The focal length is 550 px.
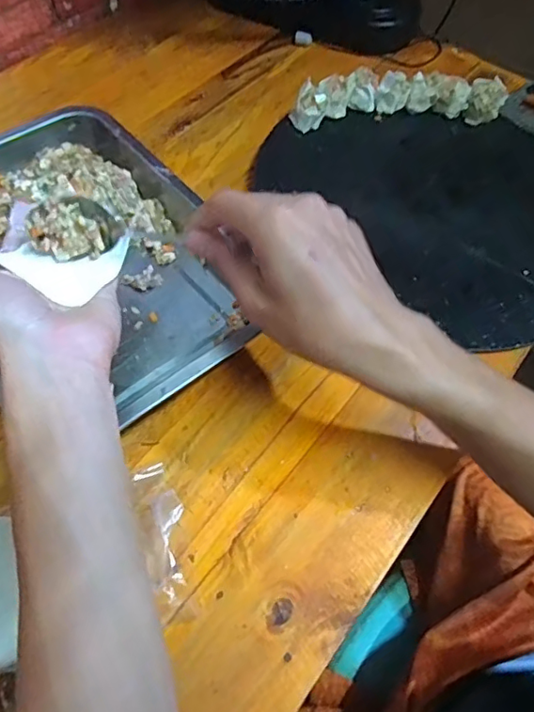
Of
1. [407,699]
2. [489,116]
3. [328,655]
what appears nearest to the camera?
[328,655]

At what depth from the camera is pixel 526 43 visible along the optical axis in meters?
0.793

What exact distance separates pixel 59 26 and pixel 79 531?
0.602 meters

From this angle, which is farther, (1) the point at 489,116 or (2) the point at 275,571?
(1) the point at 489,116

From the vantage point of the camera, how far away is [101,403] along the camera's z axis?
0.302 meters

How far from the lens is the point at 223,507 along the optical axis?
0.363m

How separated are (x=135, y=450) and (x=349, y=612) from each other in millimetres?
175

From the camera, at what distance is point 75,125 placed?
51.1cm

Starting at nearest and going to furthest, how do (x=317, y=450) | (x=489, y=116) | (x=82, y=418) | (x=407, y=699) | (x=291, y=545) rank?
(x=82, y=418)
(x=291, y=545)
(x=317, y=450)
(x=407, y=699)
(x=489, y=116)

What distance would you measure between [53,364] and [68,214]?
0.421 ft

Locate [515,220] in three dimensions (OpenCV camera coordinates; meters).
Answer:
(0.232, -0.126, 0.505)

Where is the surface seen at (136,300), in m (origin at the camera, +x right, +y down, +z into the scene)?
(-0.104, -0.044, 0.445)

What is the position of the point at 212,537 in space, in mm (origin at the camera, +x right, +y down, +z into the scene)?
(-35, 117, 353)

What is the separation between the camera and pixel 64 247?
1.243 feet

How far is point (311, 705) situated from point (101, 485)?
43.8 centimetres

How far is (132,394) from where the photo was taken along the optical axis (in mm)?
399

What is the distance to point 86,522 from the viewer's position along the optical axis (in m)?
0.268

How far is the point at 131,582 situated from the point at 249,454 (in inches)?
5.26

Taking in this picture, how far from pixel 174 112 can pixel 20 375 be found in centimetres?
39.6

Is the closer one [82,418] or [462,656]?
[82,418]

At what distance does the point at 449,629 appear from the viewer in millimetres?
514

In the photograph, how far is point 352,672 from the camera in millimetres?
591

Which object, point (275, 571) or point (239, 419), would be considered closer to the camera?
point (275, 571)
